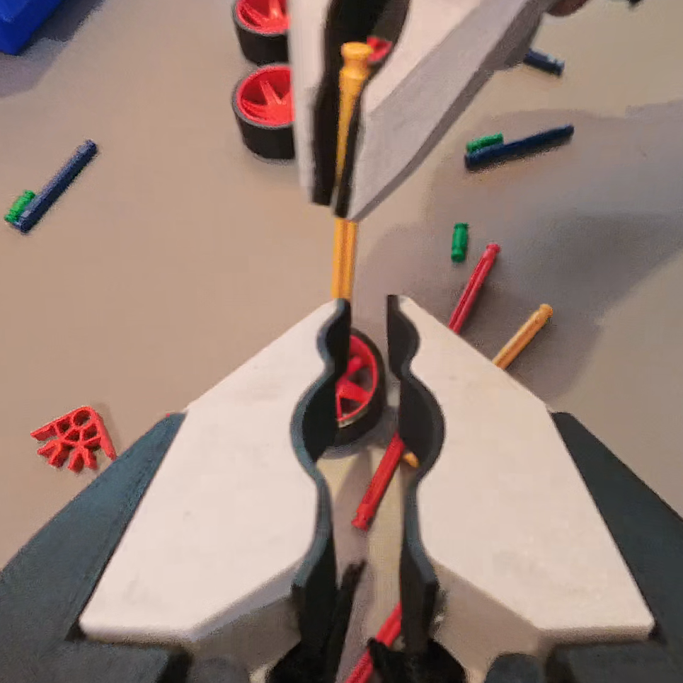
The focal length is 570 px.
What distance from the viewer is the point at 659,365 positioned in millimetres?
217

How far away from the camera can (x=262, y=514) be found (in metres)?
0.077

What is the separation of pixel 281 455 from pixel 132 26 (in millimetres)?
325

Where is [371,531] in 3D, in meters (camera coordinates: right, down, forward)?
(0.011, 0.068, 0.198)

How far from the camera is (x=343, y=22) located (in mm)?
123

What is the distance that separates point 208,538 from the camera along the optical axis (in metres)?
0.074

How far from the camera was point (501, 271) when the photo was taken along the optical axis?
0.242 metres

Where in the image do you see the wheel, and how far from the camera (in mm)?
[359,393], 209 mm

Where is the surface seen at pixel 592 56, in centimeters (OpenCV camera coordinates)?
(13.3, -14.7, 29.7)

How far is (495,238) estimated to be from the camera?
250 millimetres

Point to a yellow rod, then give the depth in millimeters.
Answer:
(344, 257), 147 millimeters

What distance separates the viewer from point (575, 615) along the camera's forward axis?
2.43 inches

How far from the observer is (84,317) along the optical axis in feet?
0.805
